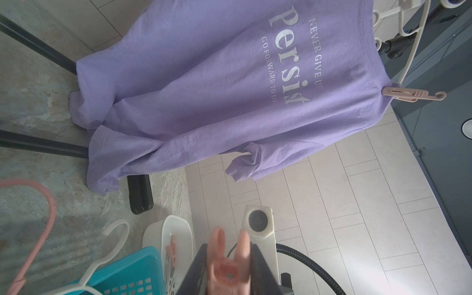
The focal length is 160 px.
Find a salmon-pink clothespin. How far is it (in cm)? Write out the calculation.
Position in the image: (227, 272)
Opposite edges: (206, 261), (249, 261)
Size in the image = 249 - 206 = 43 px
Real size ≈ 2.1 cm
Distance = focal length * real size / size in the image = 160 * 2.1 / 43 = 7.8 cm
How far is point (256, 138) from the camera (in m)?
0.320
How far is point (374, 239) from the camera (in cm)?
65.7
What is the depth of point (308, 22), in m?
0.295
